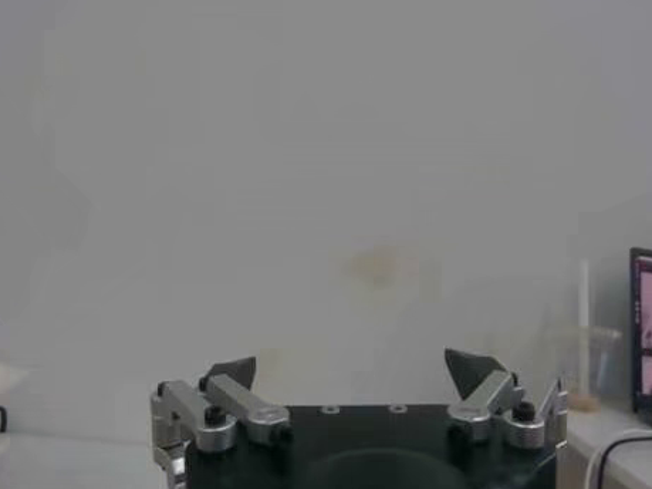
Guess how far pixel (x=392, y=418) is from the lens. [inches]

Approx. 6.3 in.

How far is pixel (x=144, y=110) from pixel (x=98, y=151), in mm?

Approx. 91 mm.

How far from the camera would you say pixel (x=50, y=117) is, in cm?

Approx. 69.9 cm.

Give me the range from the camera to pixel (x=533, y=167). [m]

Approx. 0.741 m.

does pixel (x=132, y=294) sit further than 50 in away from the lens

Nope.

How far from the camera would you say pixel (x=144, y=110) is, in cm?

Approx. 70.3 cm.

